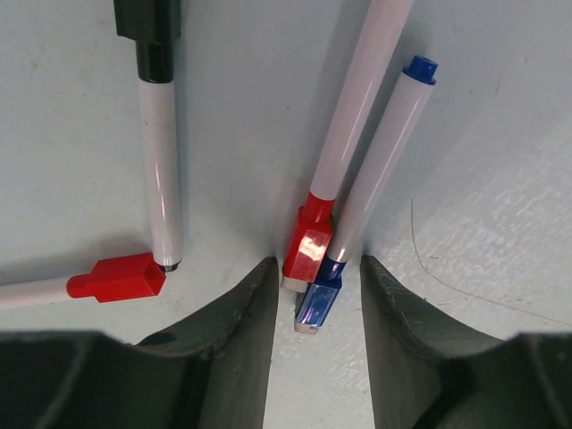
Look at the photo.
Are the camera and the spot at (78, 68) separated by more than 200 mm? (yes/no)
No.
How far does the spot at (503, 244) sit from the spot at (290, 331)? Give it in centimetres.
9.8 cm.
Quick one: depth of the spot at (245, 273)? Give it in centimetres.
15.5 cm.
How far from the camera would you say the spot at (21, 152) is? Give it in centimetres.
13.0 cm.
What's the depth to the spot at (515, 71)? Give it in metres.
0.102 m.
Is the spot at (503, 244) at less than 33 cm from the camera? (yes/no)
Yes.
